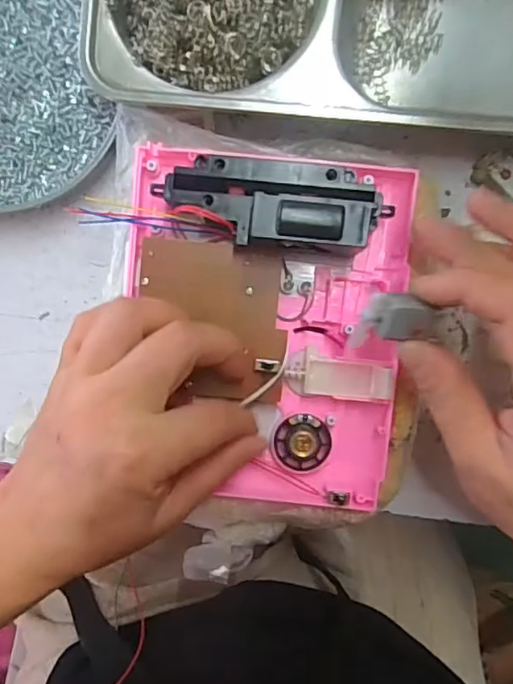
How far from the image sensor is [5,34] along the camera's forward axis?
0.293m

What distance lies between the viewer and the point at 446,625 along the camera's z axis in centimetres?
39.7

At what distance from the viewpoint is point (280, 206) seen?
0.797 ft

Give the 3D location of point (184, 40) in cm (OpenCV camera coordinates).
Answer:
(-3.3, -13.6, 26.6)

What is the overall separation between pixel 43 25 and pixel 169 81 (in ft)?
0.257

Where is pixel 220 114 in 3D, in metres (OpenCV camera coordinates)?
(-0.020, -0.120, 0.308)

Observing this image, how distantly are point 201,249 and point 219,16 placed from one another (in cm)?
10.3

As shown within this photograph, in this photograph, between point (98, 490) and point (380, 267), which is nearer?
point (98, 490)

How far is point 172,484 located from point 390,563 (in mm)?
220

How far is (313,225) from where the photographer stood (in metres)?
0.242

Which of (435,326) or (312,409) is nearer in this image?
(435,326)

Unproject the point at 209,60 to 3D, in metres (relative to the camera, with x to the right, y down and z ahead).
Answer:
(-0.022, -0.128, 0.268)

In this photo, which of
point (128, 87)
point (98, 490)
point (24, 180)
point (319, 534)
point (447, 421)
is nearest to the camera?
point (98, 490)

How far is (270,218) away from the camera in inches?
9.68

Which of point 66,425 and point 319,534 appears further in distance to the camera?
point 319,534

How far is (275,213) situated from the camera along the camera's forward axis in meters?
0.244

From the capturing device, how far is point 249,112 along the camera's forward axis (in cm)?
31.1

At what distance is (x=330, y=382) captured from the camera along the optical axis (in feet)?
0.893

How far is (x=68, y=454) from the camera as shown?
21.8 cm

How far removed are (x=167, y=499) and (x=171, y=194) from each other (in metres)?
0.137

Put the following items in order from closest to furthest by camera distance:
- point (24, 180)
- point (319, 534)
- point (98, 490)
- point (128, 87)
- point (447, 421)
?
1. point (98, 490)
2. point (447, 421)
3. point (128, 87)
4. point (24, 180)
5. point (319, 534)

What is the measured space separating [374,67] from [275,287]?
0.125 m

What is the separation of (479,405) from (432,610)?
239 millimetres
